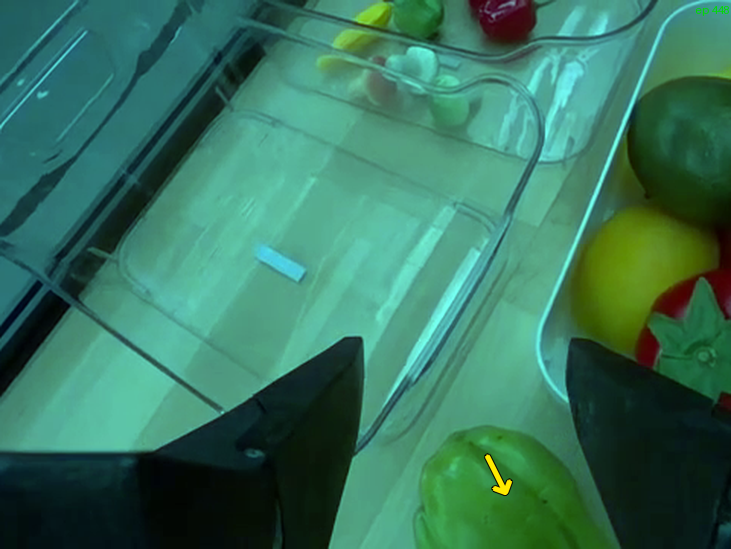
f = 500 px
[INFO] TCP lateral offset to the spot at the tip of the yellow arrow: 3 centimeters to the right
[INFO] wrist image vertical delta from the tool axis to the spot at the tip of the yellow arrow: 9 centimeters down
